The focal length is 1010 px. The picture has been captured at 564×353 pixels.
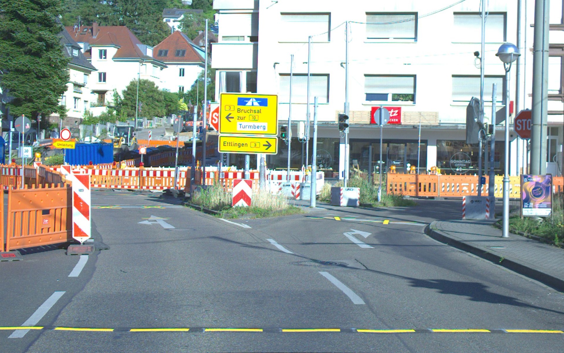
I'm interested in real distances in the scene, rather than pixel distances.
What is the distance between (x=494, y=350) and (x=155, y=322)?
317 centimetres

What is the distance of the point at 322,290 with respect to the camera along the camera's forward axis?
38.7 ft

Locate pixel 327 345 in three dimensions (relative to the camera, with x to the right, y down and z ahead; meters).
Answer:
(0.40, 1.44, 8.44)

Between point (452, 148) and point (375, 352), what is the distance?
45340 mm

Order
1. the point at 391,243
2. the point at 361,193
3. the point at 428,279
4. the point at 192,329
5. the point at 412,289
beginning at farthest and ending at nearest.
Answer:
the point at 361,193
the point at 391,243
the point at 428,279
the point at 412,289
the point at 192,329

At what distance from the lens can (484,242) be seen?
18502 millimetres

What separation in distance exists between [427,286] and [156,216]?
14.7 m

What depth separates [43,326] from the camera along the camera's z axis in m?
9.13

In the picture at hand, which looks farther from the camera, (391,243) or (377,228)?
(377,228)

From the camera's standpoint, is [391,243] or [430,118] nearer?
[391,243]

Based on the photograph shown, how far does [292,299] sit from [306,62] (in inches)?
1535

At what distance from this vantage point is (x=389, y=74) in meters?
48.8

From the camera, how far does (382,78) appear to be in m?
48.9

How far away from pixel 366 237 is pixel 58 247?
20.9ft

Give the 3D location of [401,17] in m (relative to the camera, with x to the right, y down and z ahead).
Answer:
(5.86, -7.49, 48.79)

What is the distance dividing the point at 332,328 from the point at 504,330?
159 centimetres

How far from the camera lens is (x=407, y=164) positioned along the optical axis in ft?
173

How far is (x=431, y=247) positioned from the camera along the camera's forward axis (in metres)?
18.7

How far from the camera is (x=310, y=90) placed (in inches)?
1954

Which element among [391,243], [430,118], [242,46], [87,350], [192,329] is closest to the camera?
[87,350]

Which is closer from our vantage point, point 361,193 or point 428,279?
point 428,279

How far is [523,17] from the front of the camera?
4745 centimetres

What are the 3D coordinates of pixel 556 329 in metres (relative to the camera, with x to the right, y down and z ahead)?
(2.60, 1.46, 9.47)
